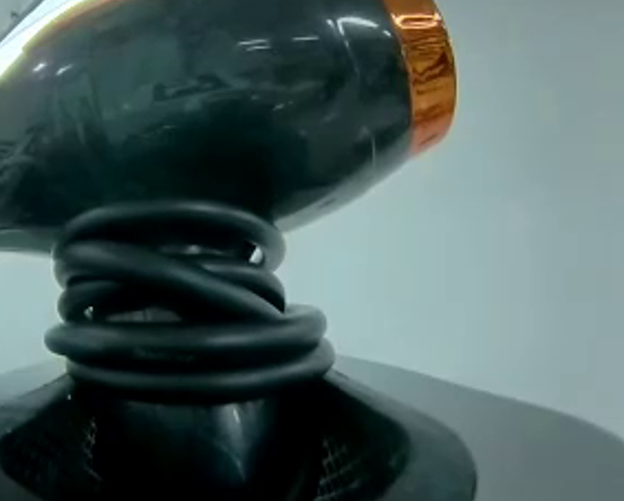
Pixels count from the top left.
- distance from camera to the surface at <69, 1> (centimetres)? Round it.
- I'd estimate 76cm.
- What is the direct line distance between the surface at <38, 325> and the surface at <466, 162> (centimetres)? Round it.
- Best guess: 216cm.
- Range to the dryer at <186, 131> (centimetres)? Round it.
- It's roughly 7cm from the lens.
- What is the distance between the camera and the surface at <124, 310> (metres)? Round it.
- Around 0.08m.
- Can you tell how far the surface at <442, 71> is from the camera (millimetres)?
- Around 88mm.
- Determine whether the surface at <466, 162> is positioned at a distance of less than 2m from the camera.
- Yes.
